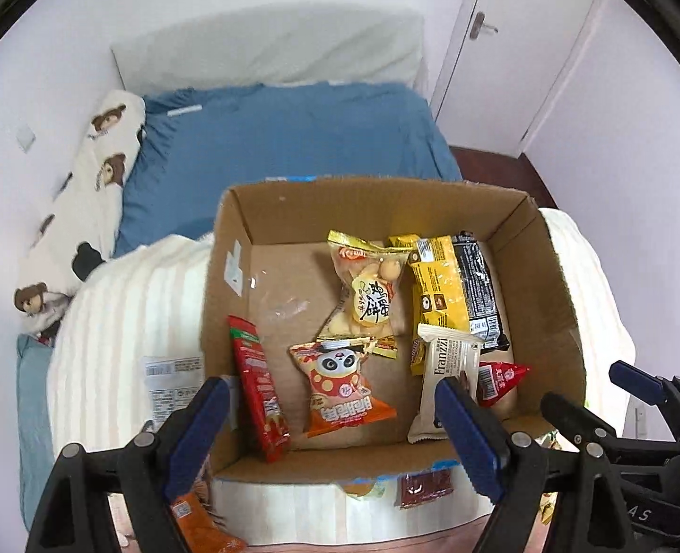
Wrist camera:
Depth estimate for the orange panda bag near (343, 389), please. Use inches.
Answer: roughly 9.3 in
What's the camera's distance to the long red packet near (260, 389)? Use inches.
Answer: roughly 9.1 in
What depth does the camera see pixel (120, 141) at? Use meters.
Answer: roughly 0.772 m
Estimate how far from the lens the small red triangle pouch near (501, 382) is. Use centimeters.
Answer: roughly 25.5 cm
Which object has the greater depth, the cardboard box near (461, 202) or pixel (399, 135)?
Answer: pixel (399, 135)
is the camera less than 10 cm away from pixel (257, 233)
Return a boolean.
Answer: false
